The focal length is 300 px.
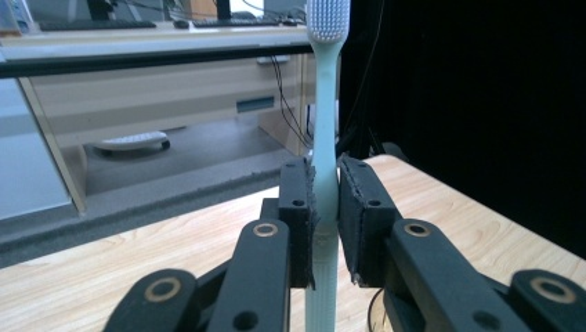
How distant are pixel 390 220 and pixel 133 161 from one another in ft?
6.20

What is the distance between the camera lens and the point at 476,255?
1.257 ft

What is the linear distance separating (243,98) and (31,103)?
82.5 cm

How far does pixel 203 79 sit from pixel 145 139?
0.66 metres

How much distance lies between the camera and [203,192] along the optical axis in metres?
1.46

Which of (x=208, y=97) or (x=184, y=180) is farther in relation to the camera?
(x=184, y=180)

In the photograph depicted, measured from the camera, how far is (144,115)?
51.34 inches

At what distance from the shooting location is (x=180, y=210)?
52.81 inches

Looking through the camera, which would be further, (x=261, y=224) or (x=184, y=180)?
(x=184, y=180)

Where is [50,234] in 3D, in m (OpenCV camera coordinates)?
(-0.975, 0.274, 1.194)

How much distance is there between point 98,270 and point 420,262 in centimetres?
40.2

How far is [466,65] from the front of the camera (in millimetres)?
1162

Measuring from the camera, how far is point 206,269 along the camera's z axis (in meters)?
0.36

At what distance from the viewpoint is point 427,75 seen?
4.388ft

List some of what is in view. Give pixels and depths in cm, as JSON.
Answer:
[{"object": "keyboard", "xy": [97, 25], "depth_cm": 129.4}, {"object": "beige desk", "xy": [172, 90], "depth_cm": 131.3}]

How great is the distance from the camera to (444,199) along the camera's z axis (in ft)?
1.60

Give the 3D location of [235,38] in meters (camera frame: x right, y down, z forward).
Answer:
(-0.229, -0.509, 1.188)

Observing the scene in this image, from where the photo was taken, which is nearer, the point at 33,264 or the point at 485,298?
the point at 485,298
